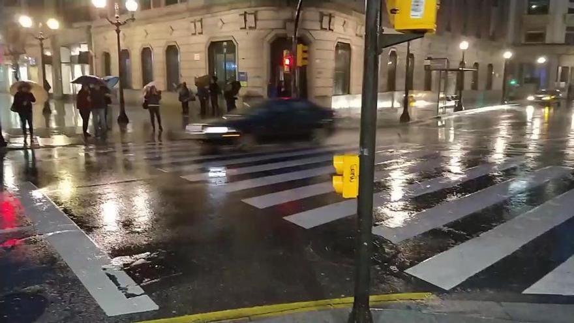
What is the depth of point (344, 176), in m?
4.137
